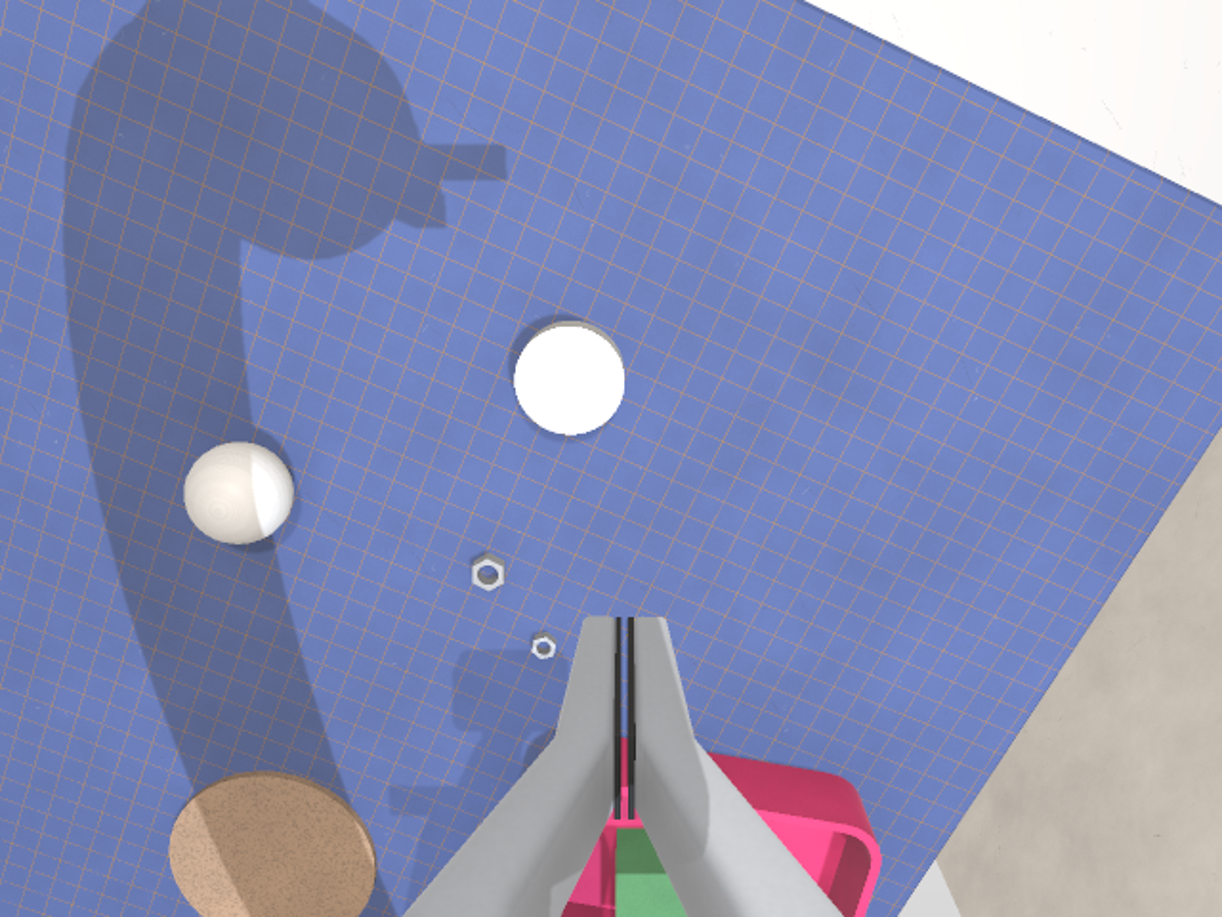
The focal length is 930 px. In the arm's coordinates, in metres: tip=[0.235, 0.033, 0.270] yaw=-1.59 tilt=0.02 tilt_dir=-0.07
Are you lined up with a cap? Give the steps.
Cap: at (569, 377)
Going straight down, the gripper lands at: (624, 333)
Error right in the picture ≈ -0.022 m
Error up in the picture ≈ -0.013 m
Picture right, in the arm's axes = (cos(yaw), sin(yaw)) = (cos(-1.59), sin(-1.59)) = (-0.019, -1.000)
Picture up, in the arm's axes = (-sin(yaw), cos(yaw)) = (1.000, -0.019)
Move = error right × picture right + error up × picture up = -0.022 × (-0.019, -1.000) + (-0.013) × (1.000, -0.019) = (-0.013, 0.022) m
Goal = tip + move = (0.235, 0.033) + (-0.013, 0.022) = (0.222, 0.055) m
Distance to move = √((-0.013)² + 0.022²) = 0.026 m
Lined up (within 0.02 m)? 0.026 ≥ 0.02, so no
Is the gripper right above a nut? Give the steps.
Nut: at (484, 579)
Going straight down, the gripper lands at: (624, 333)
Error right in the picture ≈ -0.060 m
Error up in the picture ≈ -0.103 m
Picture right, in the arm's axes = (cos(yaw), sin(yaw)) = (cos(-1.59), sin(-1.59)) = (-0.019, -1.000)
Picture up, in the arm's axes = (-sin(yaw), cos(yaw)) = (1.000, -0.019)
Move = error right × picture right + error up × picture up = -0.060 × (-0.019, -1.000) + (-0.103) × (1.000, -0.019) = (-0.102, 0.062) m
Goal = tip + move = (0.235, 0.033) + (-0.102, 0.062) = (0.133, 0.095) m
Distance to move = √((-0.102)² + 0.062²) = 0.119 m
Lined up (within 0.02 m)? 0.119 ≥ 0.02, so no
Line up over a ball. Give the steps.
Ball: at (237, 493)
Going straight down, the gripper lands at: (624, 333)
Error right in the picture ≈ -0.144 m
Error up in the picture ≈ -0.053 m
Picture right, in the arm's axes = (cos(yaw), sin(yaw)) = (cos(-1.59), sin(-1.59)) = (-0.019, -1.000)
Picture up, in the arm's axes = (-sin(yaw), cos(yaw)) = (1.000, -0.019)
Move = error right × picture right + error up × picture up = -0.144 × (-0.019, -1.000) + (-0.053) × (1.000, -0.019) = (-0.050, 0.145) m
Goal = tip + move = (0.235, 0.033) + (-0.050, 0.145) = (0.185, 0.178) m
Distance to move = √((-0.050)² + 0.145²) = 0.153 m
Already lined up (within 0.02 m)? 0.153 ≥ 0.02, so no
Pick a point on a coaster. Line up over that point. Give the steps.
Coaster: at (272, 849)
Going straight down, the gripper lands at: (624, 333)
Error right in the picture ≈ -0.164 m
Error up in the picture ≈ -0.240 m
Picture right, in the arm's axes = (cos(yaw), sin(yaw)) = (cos(-1.59), sin(-1.59)) = (-0.019, -1.000)
Picture up, in the arm's axes = (-sin(yaw), cos(yaw)) = (1.000, -0.019)
Move = error right × picture right + error up × picture up = -0.164 × (-0.019, -1.000) + (-0.240) × (1.000, -0.019) = (-0.237, 0.169) m
Goal = tip + move = (0.235, 0.033) + (-0.237, 0.169) = (-0.002, 0.202) m
Distance to move = √((-0.237)² + 0.169²) = 0.291 m
Already lined up (within 0.02 m)? 0.291 ≥ 0.02, so no
